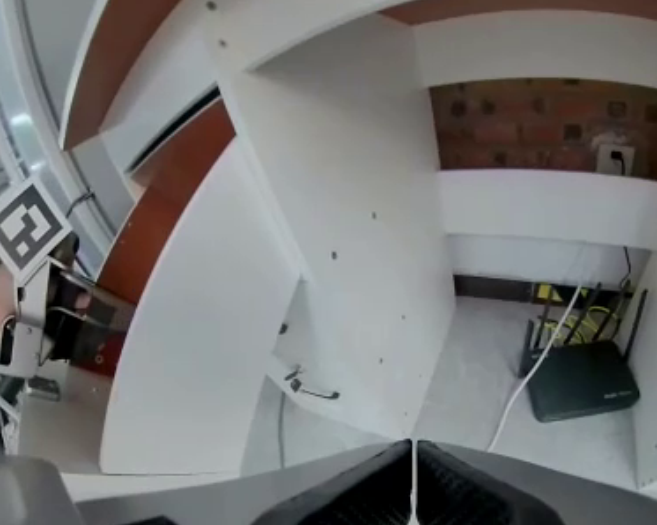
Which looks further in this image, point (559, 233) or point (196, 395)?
point (559, 233)

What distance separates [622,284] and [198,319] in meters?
0.84

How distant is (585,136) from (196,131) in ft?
2.28

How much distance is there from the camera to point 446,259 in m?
0.63

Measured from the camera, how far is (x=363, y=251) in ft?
1.10

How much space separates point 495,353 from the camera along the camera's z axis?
0.55 m

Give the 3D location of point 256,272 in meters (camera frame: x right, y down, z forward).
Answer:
(-0.060, 0.007, 0.233)

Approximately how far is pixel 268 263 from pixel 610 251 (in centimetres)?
71.8

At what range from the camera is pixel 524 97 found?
0.45 meters

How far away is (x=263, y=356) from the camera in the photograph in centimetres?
23.3

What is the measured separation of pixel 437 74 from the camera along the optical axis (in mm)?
428

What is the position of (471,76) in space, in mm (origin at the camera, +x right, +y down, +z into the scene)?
(221, -344, 396)

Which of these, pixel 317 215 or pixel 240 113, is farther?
pixel 317 215

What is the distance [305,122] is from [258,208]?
0.303 ft

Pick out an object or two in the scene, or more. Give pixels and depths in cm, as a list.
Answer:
- black router (582, 379): 35.1 cm

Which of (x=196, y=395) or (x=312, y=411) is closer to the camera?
(x=196, y=395)

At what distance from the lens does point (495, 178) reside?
1.514 ft

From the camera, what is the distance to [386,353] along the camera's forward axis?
1.281ft
